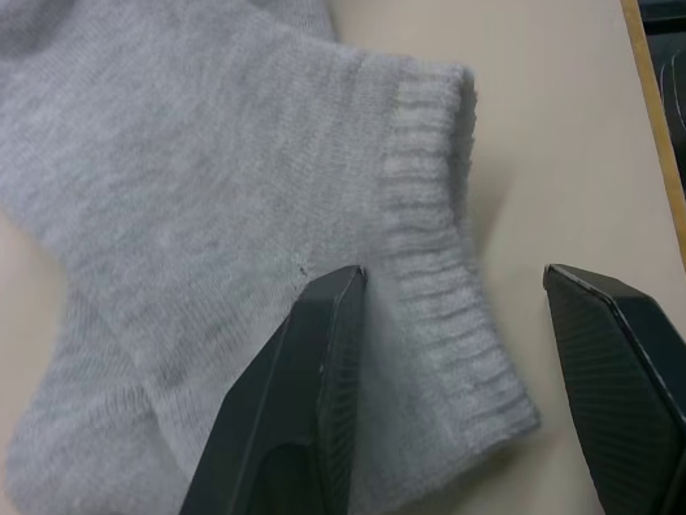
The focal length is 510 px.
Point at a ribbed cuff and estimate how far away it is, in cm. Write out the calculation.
Position in the image: (431, 265)
Edge pixels: (434, 65), (472, 466)
Size in the image = sqrt((472 - 434)^2 + (466 - 65)^2) = 403 px
Real size ≈ 7.4 cm
Distance = focal length * real size / size in the image = 510 * 7.4 / 403 = 9.4 cm
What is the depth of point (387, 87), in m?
0.100
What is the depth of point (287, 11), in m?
0.124
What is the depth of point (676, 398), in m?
0.060
